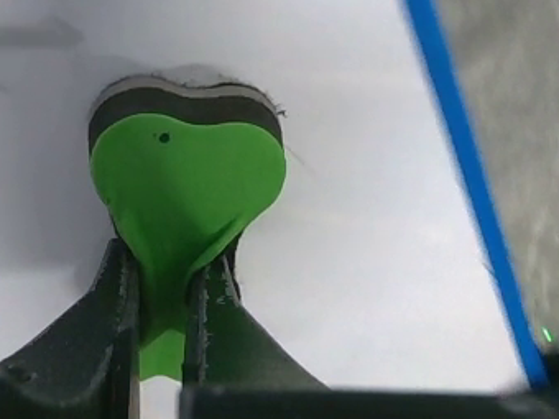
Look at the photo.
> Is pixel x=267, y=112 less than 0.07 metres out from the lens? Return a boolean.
false
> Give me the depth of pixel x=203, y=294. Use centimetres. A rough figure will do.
11 centimetres
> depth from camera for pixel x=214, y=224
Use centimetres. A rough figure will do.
13 centimetres
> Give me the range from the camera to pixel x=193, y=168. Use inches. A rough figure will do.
5 inches
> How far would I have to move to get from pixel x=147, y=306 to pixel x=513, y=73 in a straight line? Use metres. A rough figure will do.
0.31 metres
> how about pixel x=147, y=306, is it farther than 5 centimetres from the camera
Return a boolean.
true
